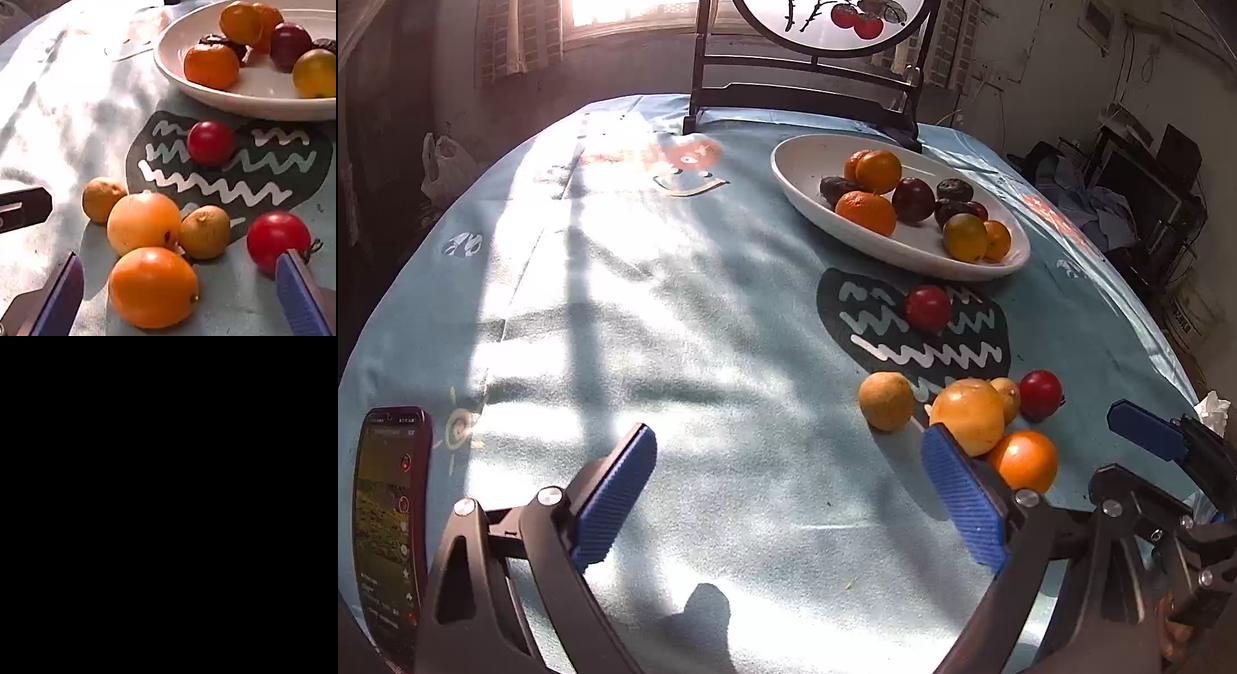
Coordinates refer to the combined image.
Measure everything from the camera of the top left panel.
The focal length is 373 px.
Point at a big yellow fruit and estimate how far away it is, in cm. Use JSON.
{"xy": [144, 223], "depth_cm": 18.1}
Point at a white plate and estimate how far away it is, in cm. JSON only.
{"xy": [283, 107], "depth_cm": 22.5}
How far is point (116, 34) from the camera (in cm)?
47.3
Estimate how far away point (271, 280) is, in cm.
17.3
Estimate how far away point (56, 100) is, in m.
0.365
